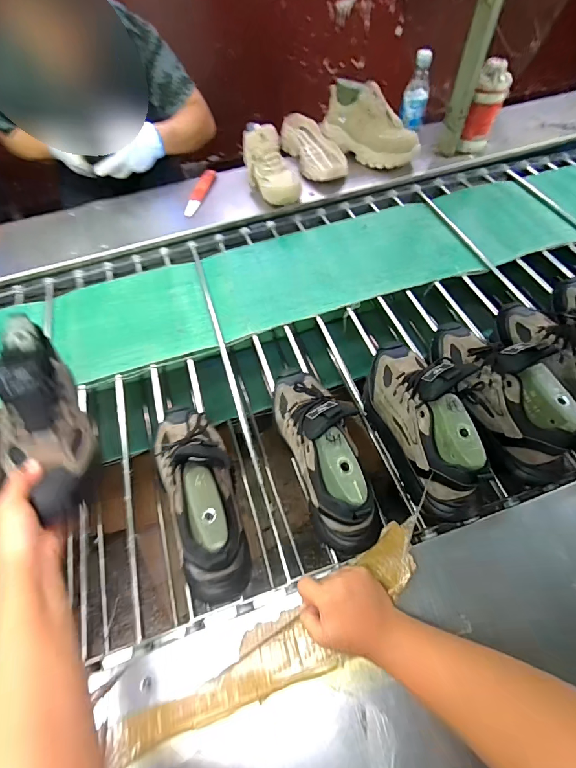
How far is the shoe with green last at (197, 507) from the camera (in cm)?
49.4
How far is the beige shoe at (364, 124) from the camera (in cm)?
102.3
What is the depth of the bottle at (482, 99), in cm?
98.1
